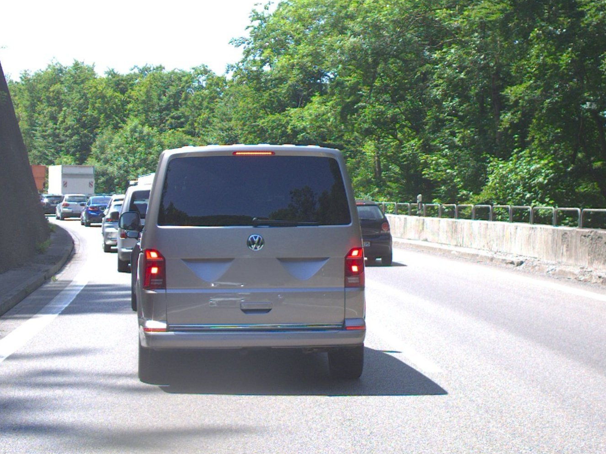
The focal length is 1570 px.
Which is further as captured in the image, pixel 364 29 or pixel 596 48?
pixel 364 29

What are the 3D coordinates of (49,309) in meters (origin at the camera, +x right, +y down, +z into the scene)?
(-3.37, 1.09, 20.78)

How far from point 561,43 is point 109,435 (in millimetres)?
34502

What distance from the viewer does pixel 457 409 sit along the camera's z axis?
11.4 metres

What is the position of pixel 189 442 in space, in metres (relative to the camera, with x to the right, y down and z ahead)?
(-0.69, 1.31, 9.60)

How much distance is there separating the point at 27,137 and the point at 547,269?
17.0 m

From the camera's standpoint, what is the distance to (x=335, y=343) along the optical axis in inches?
471

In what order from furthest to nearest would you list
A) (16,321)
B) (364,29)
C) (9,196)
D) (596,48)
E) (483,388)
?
(364,29) > (596,48) > (9,196) > (16,321) > (483,388)

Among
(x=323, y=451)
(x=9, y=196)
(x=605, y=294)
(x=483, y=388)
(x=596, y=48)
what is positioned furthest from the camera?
(x=596, y=48)

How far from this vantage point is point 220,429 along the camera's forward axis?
1028 cm

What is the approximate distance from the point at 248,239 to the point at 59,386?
191 centimetres

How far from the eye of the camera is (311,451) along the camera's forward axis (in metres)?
9.49

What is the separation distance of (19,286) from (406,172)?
54.3 metres

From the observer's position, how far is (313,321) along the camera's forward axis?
12.0 m

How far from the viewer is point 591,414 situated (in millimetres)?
11432

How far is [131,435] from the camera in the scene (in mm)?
9922

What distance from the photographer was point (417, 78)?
73.4 m

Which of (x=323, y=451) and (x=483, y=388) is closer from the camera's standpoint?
(x=323, y=451)

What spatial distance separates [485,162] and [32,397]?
4558cm

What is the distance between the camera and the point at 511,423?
10.9 meters

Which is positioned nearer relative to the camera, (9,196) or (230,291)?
(230,291)

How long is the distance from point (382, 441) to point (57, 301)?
13.6 m

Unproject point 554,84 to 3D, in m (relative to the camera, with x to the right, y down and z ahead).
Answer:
(7.56, -4.25, 47.54)
